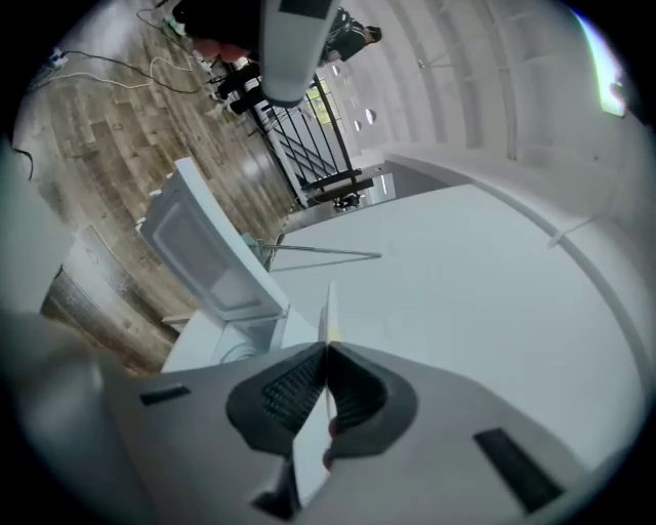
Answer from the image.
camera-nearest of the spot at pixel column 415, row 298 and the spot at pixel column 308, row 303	spot at pixel column 415, row 298
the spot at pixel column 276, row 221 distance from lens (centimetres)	180
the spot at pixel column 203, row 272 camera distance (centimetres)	29
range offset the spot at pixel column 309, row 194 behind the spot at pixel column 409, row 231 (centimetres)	172
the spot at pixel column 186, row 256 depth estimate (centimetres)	27
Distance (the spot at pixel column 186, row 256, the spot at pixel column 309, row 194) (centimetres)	268
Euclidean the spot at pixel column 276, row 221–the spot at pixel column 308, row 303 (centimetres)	135
